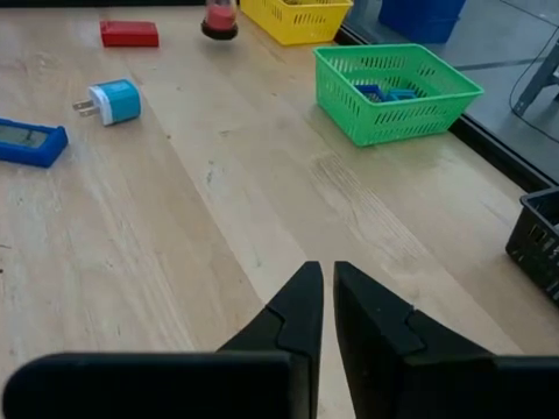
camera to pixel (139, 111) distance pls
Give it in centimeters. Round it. That's 35 centimeters.
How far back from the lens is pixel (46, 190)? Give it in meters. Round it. Somewhere near 0.28 meters.
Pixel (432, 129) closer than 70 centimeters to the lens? yep
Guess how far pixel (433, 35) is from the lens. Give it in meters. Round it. 2.91 meters, roughly.
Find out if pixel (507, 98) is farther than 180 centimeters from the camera yep
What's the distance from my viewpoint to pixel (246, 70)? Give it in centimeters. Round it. About 45 centimeters.
